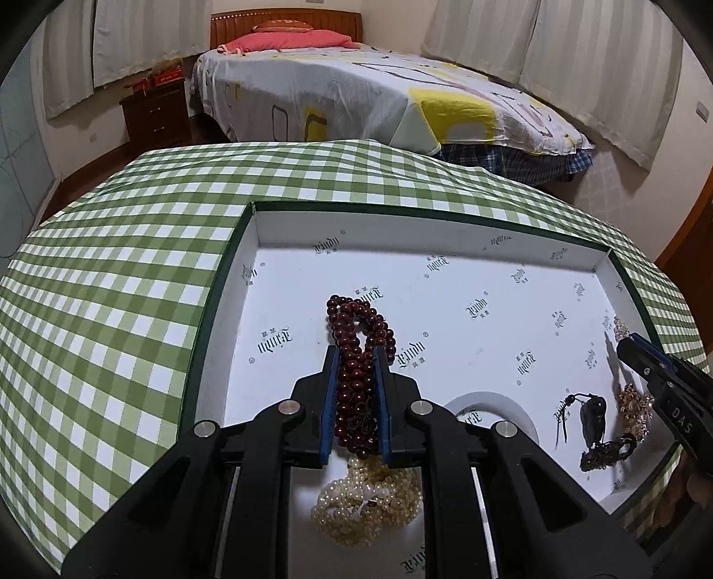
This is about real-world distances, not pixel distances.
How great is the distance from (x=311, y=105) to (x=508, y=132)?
0.42 metres

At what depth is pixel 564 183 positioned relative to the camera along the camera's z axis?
3.938 feet

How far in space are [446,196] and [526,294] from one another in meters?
0.11

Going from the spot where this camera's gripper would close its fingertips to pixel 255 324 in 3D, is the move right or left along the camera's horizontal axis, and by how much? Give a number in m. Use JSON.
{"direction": "left", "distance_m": 0.056}

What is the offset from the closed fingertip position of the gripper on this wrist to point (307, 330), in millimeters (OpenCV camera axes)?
(-27, -12, 14)

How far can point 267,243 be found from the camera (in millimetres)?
178

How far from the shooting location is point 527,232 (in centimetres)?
18.0

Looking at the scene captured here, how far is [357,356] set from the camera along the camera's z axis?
0.12 metres

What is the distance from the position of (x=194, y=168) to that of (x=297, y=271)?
19.2 cm

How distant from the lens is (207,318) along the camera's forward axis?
0.11 meters

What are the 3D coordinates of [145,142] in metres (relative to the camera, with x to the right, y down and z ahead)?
(-1.413, -0.967, 1.235)

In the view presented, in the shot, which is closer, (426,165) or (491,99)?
(426,165)

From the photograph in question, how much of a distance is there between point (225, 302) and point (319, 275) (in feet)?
0.20

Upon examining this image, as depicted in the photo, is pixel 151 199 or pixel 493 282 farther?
pixel 151 199

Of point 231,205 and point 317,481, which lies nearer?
point 317,481

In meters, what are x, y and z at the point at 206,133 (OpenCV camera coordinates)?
(-1.053, -1.072, 1.483)

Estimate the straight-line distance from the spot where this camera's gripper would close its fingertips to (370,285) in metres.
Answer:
0.05

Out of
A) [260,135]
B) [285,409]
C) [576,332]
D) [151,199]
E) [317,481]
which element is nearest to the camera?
[285,409]

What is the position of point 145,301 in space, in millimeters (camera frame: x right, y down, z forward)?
(-140, 9, 142)

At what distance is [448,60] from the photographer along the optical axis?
51.41 inches

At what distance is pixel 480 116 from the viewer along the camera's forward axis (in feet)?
1.23

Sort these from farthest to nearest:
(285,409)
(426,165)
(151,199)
(426,165) > (151,199) > (285,409)

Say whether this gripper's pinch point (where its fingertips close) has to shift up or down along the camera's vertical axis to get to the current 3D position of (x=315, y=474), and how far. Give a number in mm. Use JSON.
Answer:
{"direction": "down", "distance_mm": 47}

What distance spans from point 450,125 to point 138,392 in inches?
18.97

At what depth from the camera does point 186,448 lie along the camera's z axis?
54mm

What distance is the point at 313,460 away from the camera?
63 mm

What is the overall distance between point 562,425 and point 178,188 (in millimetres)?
366
